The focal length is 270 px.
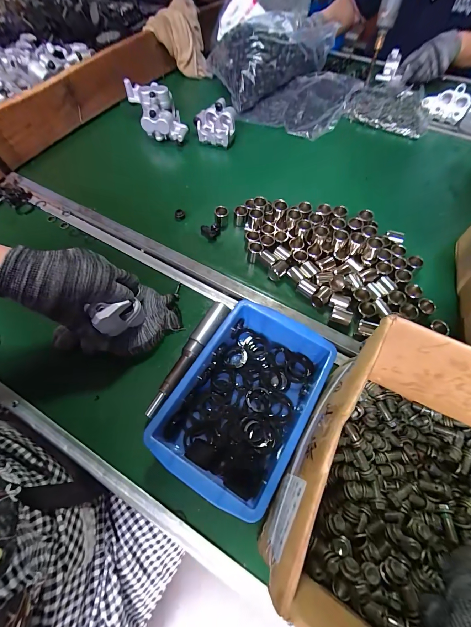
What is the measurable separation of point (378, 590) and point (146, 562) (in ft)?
0.952

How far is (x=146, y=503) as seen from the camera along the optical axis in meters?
0.296

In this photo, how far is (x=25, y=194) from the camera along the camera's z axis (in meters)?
0.526

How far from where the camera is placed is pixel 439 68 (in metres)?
0.665

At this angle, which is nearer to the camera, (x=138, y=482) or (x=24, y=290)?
(x=24, y=290)

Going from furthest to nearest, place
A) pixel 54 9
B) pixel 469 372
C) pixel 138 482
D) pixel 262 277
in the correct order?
pixel 54 9 > pixel 262 277 > pixel 138 482 > pixel 469 372

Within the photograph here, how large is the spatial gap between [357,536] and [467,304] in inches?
13.37

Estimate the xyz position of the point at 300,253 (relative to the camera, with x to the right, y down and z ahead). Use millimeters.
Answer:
(106, -99, 434)

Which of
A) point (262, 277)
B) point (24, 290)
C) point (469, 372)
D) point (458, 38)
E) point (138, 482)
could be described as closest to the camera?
point (469, 372)

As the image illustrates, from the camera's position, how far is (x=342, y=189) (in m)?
0.743

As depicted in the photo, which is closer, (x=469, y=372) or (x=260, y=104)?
(x=469, y=372)

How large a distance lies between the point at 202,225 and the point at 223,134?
25.0 centimetres

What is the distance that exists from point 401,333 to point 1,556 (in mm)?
308

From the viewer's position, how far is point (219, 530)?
0.282 m

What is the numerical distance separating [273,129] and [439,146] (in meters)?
0.393

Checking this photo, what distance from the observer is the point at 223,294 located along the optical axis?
0.425 m

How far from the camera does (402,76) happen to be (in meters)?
0.692

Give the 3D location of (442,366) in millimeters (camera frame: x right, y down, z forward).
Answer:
(187, 47, 237)

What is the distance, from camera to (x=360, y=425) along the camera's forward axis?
0.302 m

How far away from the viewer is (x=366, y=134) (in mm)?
631

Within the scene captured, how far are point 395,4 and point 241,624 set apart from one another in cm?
166.0

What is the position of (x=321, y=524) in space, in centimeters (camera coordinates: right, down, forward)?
(7.9, 19.1, 24.1)

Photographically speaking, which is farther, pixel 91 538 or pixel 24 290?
pixel 91 538
